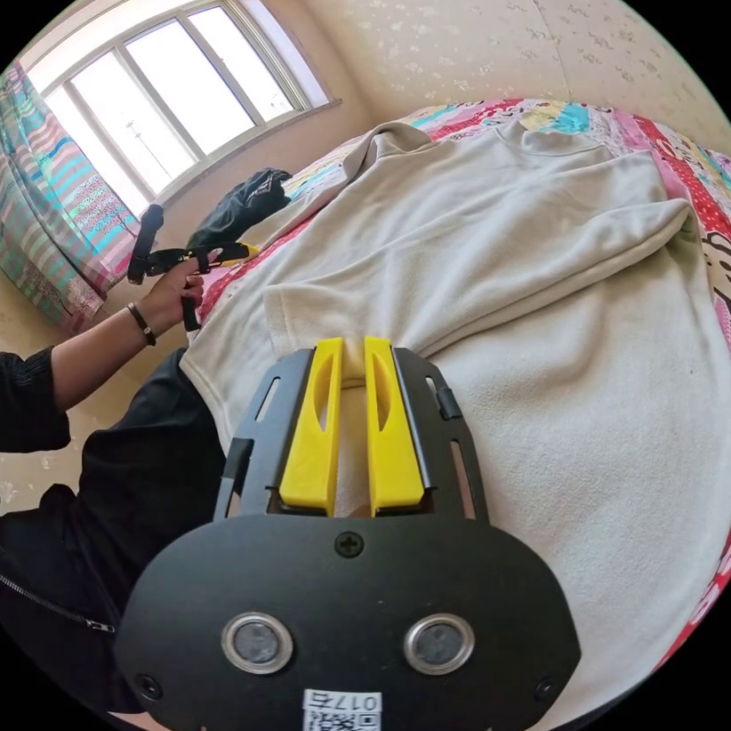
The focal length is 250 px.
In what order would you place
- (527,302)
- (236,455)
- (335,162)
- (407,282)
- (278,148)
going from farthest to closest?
(278,148) > (335,162) > (407,282) > (527,302) > (236,455)

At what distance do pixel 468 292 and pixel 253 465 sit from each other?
146mm

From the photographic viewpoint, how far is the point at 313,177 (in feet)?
2.269

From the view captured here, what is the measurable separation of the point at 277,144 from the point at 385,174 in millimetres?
1315

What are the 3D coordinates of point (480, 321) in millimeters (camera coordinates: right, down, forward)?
(68, -25, 138)

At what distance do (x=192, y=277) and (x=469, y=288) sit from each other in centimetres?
39.1

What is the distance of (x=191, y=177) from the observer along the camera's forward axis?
878 mm

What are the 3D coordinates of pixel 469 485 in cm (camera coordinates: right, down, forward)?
(3.1, 3.5, 6.5)

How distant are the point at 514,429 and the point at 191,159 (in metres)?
1.835

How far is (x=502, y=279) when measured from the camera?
0.458 feet

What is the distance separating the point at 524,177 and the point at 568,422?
299 millimetres

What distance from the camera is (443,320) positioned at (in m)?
0.143

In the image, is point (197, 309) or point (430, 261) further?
point (197, 309)

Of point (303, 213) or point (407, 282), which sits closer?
point (407, 282)

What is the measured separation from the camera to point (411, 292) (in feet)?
0.559

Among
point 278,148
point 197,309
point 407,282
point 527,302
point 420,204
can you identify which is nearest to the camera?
point 527,302

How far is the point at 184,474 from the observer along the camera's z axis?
26.7cm

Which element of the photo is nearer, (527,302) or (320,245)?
(527,302)

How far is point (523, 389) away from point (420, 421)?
0.065m

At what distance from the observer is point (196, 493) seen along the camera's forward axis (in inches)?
10.66

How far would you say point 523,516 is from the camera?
81 mm

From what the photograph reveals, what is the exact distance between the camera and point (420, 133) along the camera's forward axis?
327mm

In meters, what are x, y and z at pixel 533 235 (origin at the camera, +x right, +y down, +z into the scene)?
(0.127, -0.094, 0.147)
